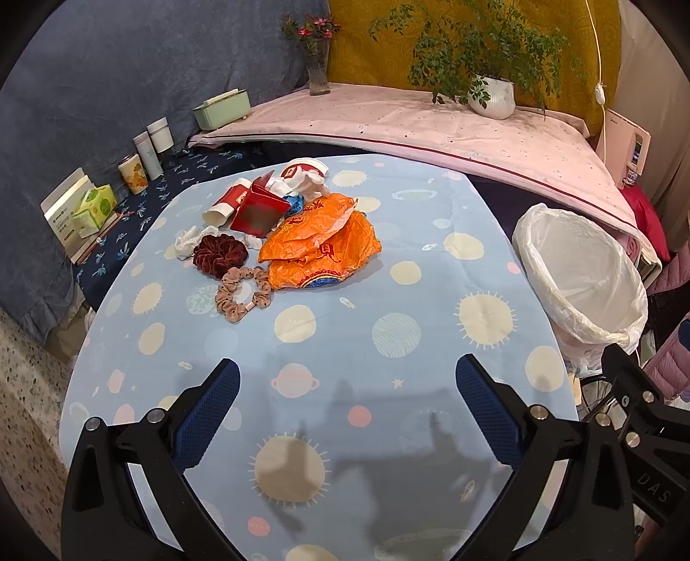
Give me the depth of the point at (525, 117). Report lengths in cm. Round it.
66 cm
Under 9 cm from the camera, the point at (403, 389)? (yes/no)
No
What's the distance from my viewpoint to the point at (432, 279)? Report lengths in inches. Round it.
11 in
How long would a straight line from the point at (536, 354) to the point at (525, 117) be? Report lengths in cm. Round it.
94 cm
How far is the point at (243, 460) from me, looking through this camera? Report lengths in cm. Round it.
18 cm
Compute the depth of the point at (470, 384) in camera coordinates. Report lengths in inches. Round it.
4 in
